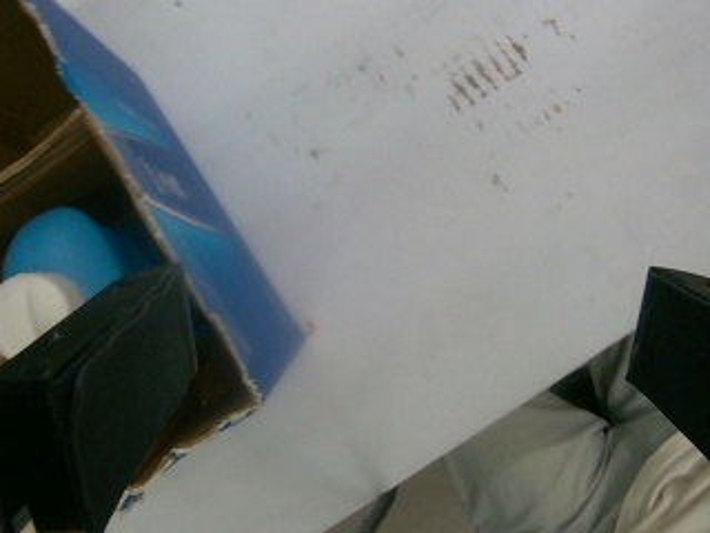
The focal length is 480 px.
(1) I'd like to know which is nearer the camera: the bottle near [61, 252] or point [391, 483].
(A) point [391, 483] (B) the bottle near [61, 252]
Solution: B
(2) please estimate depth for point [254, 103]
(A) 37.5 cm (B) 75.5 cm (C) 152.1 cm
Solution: A
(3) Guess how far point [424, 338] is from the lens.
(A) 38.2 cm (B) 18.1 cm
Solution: A
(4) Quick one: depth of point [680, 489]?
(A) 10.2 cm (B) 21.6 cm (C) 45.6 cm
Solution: C
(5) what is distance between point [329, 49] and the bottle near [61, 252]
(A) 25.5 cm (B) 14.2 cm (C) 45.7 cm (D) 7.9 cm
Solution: A
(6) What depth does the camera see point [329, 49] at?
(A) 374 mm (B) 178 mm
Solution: A
